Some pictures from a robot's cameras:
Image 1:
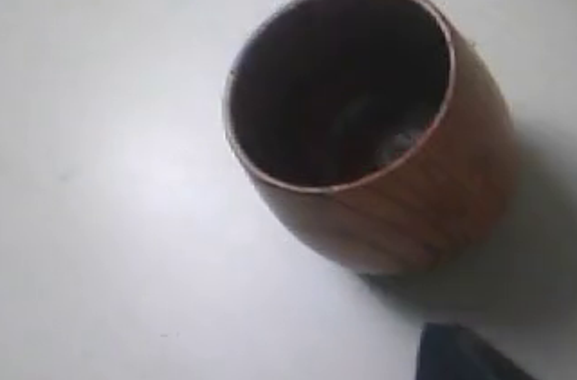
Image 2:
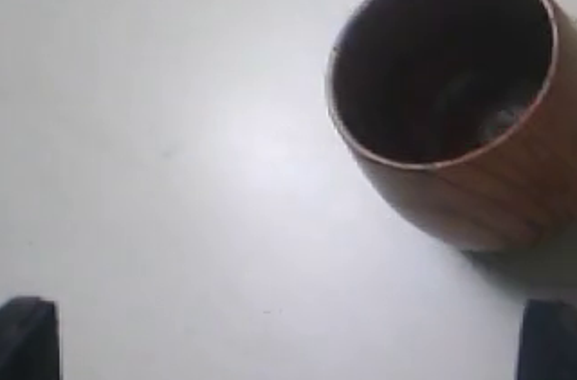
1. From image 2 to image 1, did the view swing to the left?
no
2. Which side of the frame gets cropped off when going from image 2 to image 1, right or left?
left
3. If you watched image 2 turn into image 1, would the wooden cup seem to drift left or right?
left
